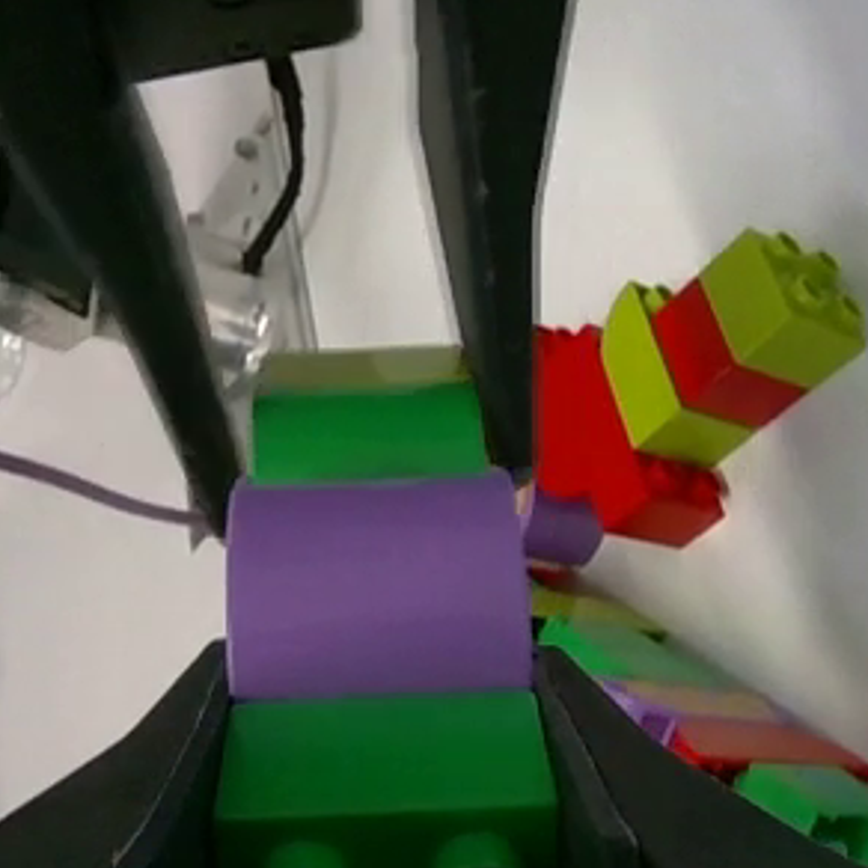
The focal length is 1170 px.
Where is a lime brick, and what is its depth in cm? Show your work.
Position in the image: (789, 313)
Edges: (746, 230), (822, 382)
Size in the image = sqrt((822 - 746)^2 + (382 - 230)^2) = 170 px
Actual size: about 4.5 cm
Distance = focal length * actual size / size in the image = 1170 * 4.5 / 170 = 31.0 cm
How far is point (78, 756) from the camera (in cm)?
69.5
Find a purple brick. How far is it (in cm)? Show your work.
Position in the image: (373, 587)
Edges: (231, 592), (525, 581)
Size in the image = sqrt((525 - 231)^2 + (592 - 581)^2) = 294 px
Actual size: about 3.1 cm
Distance = focal length * actual size / size in the image = 1170 * 3.1 / 294 = 12.3 cm
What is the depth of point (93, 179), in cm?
13.8
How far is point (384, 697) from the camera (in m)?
0.120
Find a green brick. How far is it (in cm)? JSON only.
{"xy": [384, 824], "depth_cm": 10.3}
